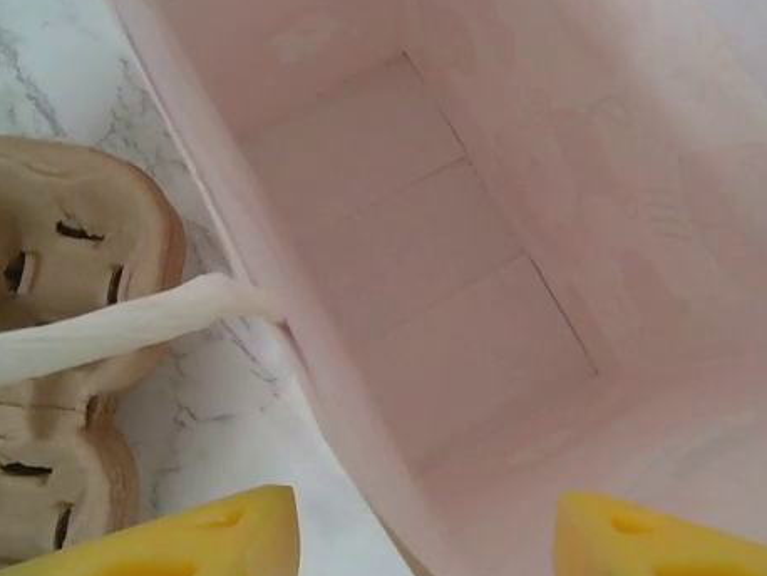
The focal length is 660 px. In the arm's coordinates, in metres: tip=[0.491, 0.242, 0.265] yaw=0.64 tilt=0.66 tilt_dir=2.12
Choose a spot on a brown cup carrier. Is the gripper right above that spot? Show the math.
Brown cup carrier: pixel (19, 233)
Going straight down, the gripper lands at: (394, 447)
Error right in the image ~ -0.177 m
Error up in the image ~ 0.096 m
Image right, in the arm's axes = (cos(yaw), sin(yaw)) = (cos(0.64), sin(0.64)) = (0.802, 0.597)
Image up, in the arm's axes = (-sin(yaw), cos(yaw)) = (-0.597, 0.802)
Move = error right * image right + error up * image up = -0.177 * (0.802, 0.597) + 0.096 * (-0.597, 0.802) = (-0.199, -0.029) m
Target = tip + move = (0.491, 0.242) + (-0.199, -0.029) = (0.292, 0.213) m
Length of the move = sqrt((-0.199)**2 + (-0.029)**2) = 0.201 m
Lined up (within 0.02 m)? 0.201 >= 0.02, so no
